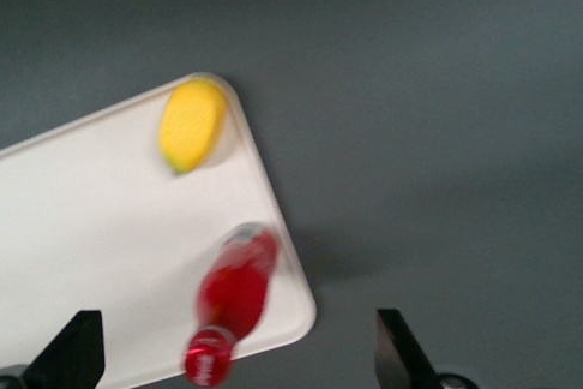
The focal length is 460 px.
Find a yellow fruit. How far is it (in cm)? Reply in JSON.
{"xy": [194, 109], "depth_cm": 37.4}
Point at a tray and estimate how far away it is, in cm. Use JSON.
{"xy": [72, 219], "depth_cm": 45.1}
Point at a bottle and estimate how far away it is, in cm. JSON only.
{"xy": [235, 285], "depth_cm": 32.5}
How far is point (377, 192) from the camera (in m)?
0.419
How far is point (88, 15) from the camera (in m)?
0.416
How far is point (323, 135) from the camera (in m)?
0.415
